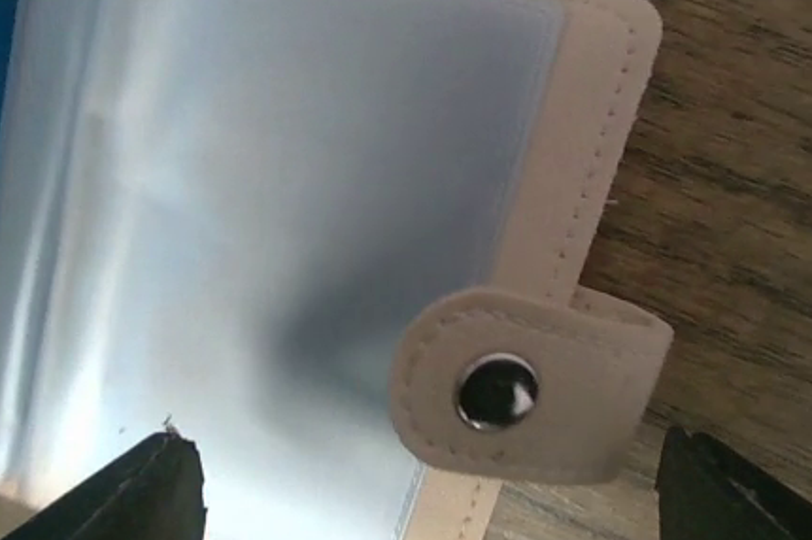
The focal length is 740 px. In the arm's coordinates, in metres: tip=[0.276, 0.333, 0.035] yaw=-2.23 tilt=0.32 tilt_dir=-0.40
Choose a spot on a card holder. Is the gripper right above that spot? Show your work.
Card holder: pixel (314, 138)
Going straight down, the gripper lands at: (429, 478)
Error right in the picture ≈ -0.019 m
Error up in the picture ≈ 0.044 m
Picture right, in the arm's axes = (cos(yaw), sin(yaw)) = (cos(-2.23), sin(-2.23)) = (-0.612, -0.790)
Picture up, in the arm's axes = (-sin(yaw), cos(yaw)) = (0.790, -0.612)
Move = error right * picture right + error up * picture up = -0.019 * (-0.612, -0.790) + 0.044 * (0.790, -0.612) = (0.046, -0.012) m
New position = tip + move = (0.276, 0.333) + (0.046, -0.012) = (0.322, 0.321) m
Length of the move = sqrt(0.046^2 + (-0.012)^2) = 0.048 m
Lined up (within 0.02 m)? 0.048 >= 0.02, so no
